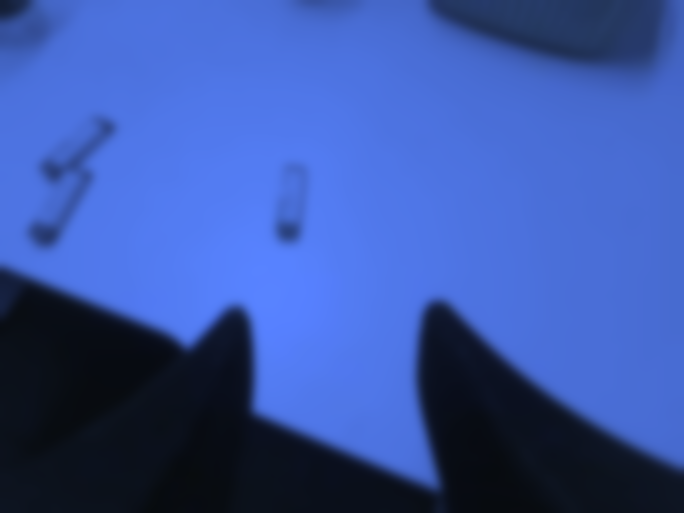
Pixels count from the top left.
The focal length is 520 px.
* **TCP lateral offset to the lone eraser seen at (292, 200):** left 3 centimeters
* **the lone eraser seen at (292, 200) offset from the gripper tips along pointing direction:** 25 centimeters
